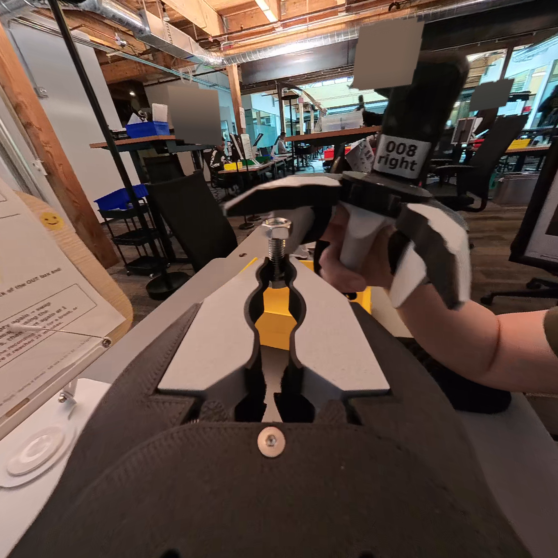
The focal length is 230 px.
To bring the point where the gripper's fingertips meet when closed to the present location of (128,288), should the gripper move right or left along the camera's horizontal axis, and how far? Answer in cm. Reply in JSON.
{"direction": "left", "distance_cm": 144.8}

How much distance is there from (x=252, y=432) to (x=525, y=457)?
42.5 centimetres

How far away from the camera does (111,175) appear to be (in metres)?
4.665

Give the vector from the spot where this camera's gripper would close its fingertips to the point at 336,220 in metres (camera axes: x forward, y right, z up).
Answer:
(0.054, 0.052, 0.037)

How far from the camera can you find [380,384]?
0.213 feet

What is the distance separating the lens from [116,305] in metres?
0.363

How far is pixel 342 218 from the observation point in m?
0.205

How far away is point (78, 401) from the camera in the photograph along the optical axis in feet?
1.322

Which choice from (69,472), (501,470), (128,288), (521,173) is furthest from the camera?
(521,173)

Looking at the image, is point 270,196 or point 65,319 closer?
point 270,196

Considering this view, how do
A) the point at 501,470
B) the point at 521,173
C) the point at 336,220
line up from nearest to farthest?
1. the point at 336,220
2. the point at 501,470
3. the point at 521,173

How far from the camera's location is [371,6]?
420.3cm

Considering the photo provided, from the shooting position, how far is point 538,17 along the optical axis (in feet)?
13.078

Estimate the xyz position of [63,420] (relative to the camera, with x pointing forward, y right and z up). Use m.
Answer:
(0.371, -0.341, -0.224)

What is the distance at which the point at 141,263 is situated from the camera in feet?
8.224

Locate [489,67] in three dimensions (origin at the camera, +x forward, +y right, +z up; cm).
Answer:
(487.1, 438.1, 439.9)

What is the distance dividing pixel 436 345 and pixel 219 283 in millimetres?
575

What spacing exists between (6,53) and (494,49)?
733.7 centimetres

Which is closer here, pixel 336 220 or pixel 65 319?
pixel 336 220

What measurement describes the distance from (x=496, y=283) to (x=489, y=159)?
942 mm

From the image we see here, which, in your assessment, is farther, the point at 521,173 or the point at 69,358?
the point at 521,173

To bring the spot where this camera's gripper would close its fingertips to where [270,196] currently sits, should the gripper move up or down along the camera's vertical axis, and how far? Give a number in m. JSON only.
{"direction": "up", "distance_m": 0.036}

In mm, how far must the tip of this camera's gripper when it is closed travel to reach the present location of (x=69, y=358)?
313

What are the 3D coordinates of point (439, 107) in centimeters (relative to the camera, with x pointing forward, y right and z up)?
(16.5, 11.3, 12.0)

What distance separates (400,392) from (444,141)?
463.7 cm

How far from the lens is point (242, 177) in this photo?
447.5 centimetres

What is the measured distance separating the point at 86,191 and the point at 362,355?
5.695m
